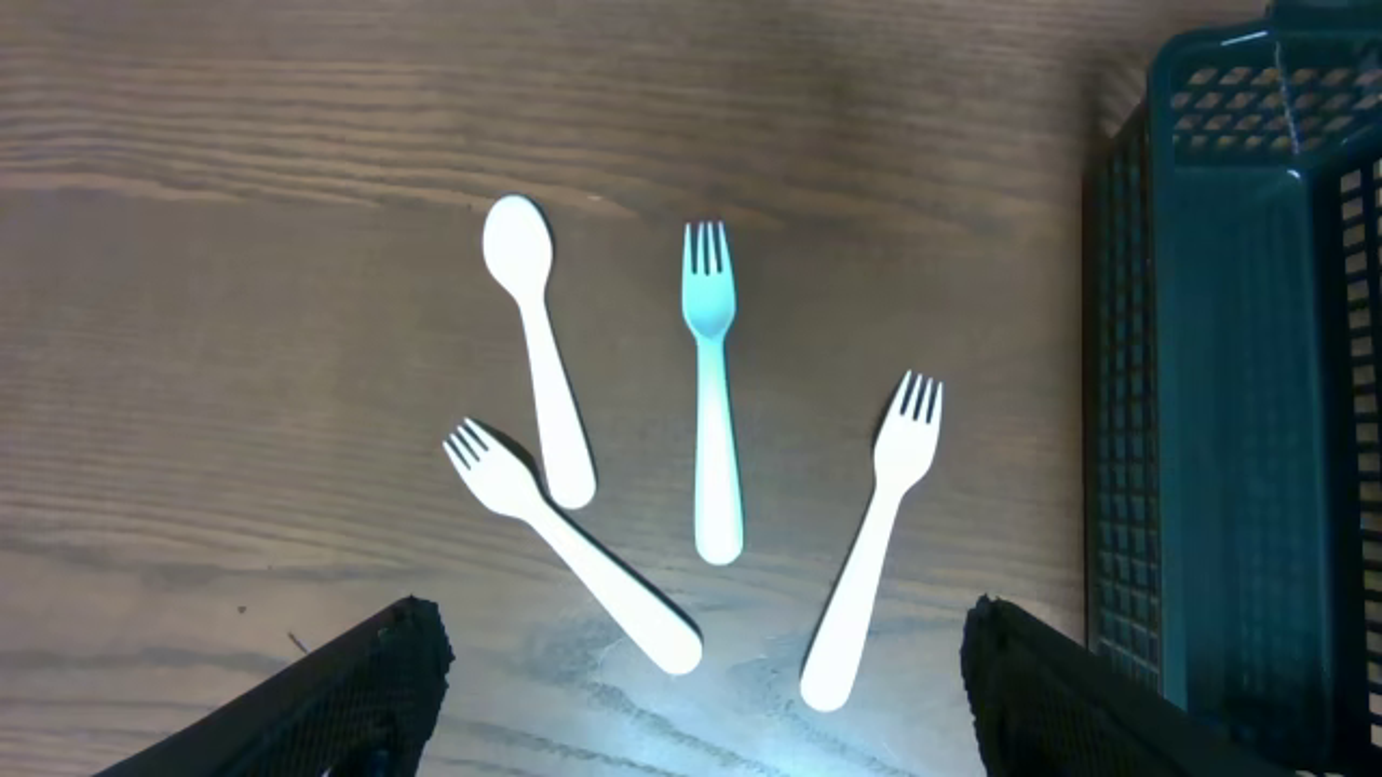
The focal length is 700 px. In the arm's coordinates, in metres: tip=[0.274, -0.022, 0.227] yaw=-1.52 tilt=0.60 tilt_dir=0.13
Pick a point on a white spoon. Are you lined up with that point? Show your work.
White spoon: pixel (536, 372)
Where the gripper would land, going straight down: (723, 533)
Gap right in the image ≈ -0.091 m
Gap up in the image ≈ 0.077 m
Image right, in the arm's axes = (cos(yaw), sin(yaw)) = (cos(-1.52), sin(-1.52)) = (0.051, -0.999)
Image up, in the arm's axes = (-sin(yaw), cos(yaw)) = (0.999, 0.051)
Move = gap right × image right + gap up × image up = -0.091 × (0.051, -0.999) + 0.077 × (0.999, 0.051) = (0.072, 0.095) m
Target = tip + move = (0.274, -0.022) + (0.072, 0.095) = (0.346, 0.073) m
Distance to move = √(0.072² + 0.095²) = 0.119 m
Lined up (within 0.02 m)? 0.119 ≥ 0.02, so no
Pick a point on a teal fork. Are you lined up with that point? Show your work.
Teal fork: pixel (709, 389)
Where the gripper would land, going straight down: (723, 533)
Gap right in the image ≈ -0.007 m
Gap up in the image ≈ 0.067 m
Image right, in the arm's axes = (cos(yaw), sin(yaw)) = (cos(-1.52), sin(-1.52)) = (0.051, -0.999)
Image up, in the arm's axes = (-sin(yaw), cos(yaw)) = (0.999, 0.051)
Move = gap right × image right + gap up × image up = -0.007 × (0.051, -0.999) + 0.067 × (0.999, 0.051) = (0.067, 0.010) m
Target = tip + move = (0.274, -0.022) + (0.067, 0.010) = (0.341, -0.012) m
Distance to move = √(0.067² + 0.010²) = 0.068 m
Lined up (within 0.02 m)? 0.068 ≥ 0.02, so no
